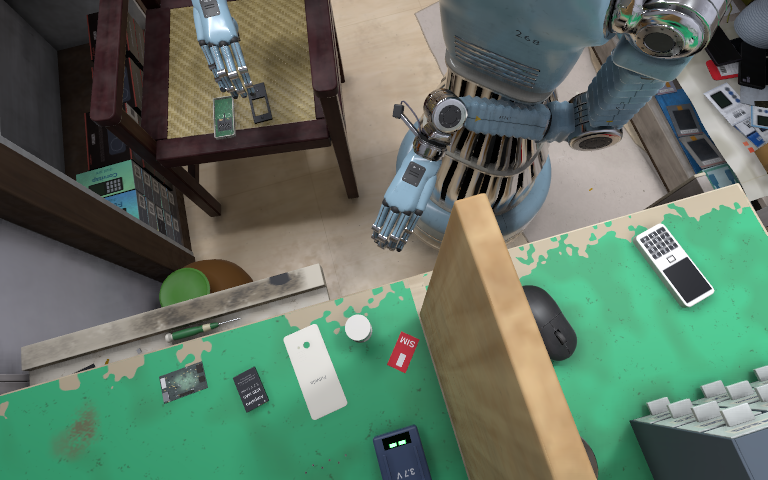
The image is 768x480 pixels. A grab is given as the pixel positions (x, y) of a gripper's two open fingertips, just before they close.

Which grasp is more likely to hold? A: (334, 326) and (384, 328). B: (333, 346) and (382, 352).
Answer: A

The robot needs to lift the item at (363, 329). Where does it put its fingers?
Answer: [[345, 343], [374, 316]]

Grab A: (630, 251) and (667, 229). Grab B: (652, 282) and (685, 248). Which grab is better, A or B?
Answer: B

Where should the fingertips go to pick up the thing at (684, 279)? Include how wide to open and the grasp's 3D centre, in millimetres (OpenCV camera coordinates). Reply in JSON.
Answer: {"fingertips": [[649, 277], [690, 254]], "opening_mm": 72, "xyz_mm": [412, 37, 632]}

